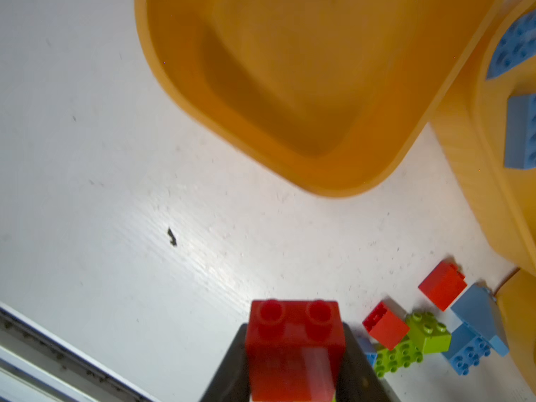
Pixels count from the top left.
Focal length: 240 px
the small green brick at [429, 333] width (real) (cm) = 3.5
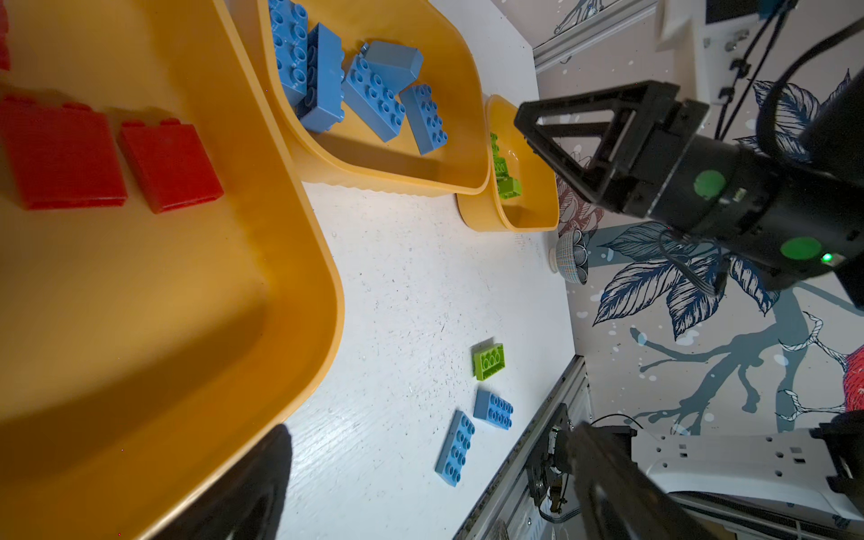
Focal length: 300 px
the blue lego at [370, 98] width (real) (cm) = 3.7
